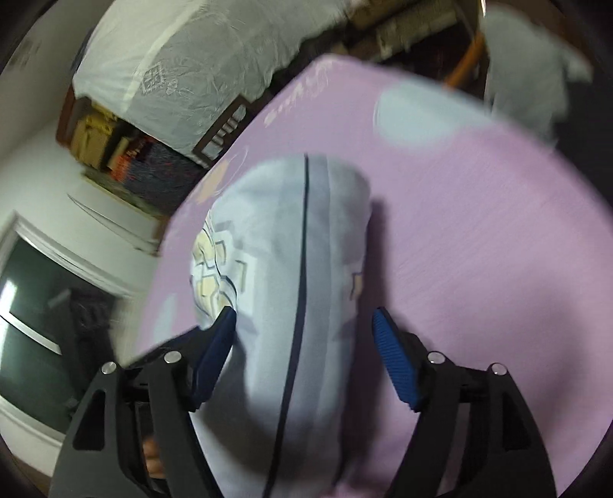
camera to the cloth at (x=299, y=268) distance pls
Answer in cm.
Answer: 11.1 cm.
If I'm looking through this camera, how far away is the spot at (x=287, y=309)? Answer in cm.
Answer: 10.2 cm.
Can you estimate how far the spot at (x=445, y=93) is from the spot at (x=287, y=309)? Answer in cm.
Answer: 23.7 cm.
